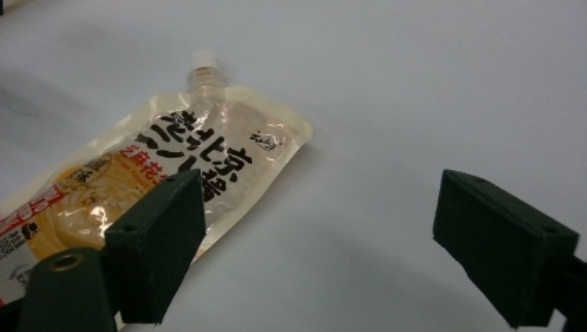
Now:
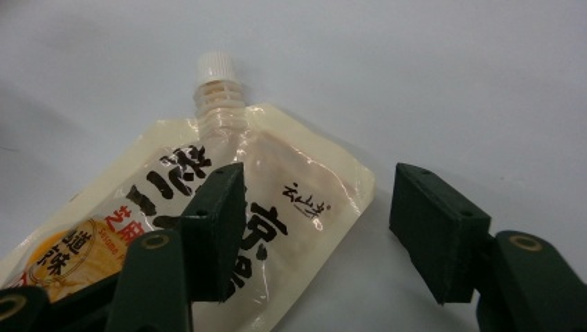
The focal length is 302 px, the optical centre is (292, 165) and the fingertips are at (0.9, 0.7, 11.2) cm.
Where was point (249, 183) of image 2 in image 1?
[225, 134]
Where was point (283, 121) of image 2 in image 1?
[252, 95]
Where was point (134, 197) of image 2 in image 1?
[142, 139]
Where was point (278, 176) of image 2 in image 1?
[247, 128]
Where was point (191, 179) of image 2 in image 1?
[183, 131]
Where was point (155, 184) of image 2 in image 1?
[157, 132]
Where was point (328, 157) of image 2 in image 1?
[282, 115]
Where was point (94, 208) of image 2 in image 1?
[109, 147]
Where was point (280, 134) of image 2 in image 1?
[250, 103]
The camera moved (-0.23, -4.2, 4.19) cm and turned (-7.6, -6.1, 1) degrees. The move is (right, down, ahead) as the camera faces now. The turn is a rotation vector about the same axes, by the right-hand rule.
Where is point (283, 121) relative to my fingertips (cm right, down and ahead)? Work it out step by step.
Same point in image 1: (252, 95)
Lens distortion: small
Without the rotation = (252, 95) rotated by (7.6, 6.1, -1) degrees = (282, 52)
Shift in y = 52 - 121 = -69 px
Pixels from centre = 52 - 165 = -113 px
Depth = (focal length * move down - pixels from centre * move ahead) / shift = (302 * (-4.2) - (-113) * 4.19) / (-69) = (-1268.4 - (-473.47)) / (-69) = -794.93 / (-69) = 11.5 cm
Right of the camera = (x - centre x) * depth / focal length = (283 - 292) * 11.5 / 302 = -0.3 cm
Down from the camera = (y - centre y) * depth / focal length = (121 - 165) * 11.5 / 302 = -1.7 cm
Offset = (right, down, depth) - fingertips = (-0.3, -1.7, 11.5) - (0.9, 0.7, 11.2) = (-1.2, -2.4, 0.3) cm
Between the fingers? no
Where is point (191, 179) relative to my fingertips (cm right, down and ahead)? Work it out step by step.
Same point in image 1: (183, 131)
Lens distortion: small
Without the rotation = (183, 131) rotated by (7.6, 6.1, -1) degrees = (215, 93)
Shift in y = 93 - 179 = -86 px
Pixels from centre = 93 - 165 = -72 px
Depth = (focal length * move down - pixels from centre * move ahead) / shift = (302 * (-4.2) - (-72) * 4.19) / (-86) = (-1268.4 - (-301.68)) / (-86) = -966.72 / (-86) = 11.2 cm
Right of the camera = (x - centre x) * depth / focal length = (191 - 292) * 11.2 / 302 = -3.7 cm
Down from the camera = (y - centre y) * depth / focal length = (179 - 165) * 11.2 / 302 = 0.5 cm
Offset = (right, down, depth) - fingertips = (-3.7, 0.5, 11.2) - (0.9, 0.7, 11.2) = (-4.6, -0.2, 0.0) cm
Between the fingers? maybe
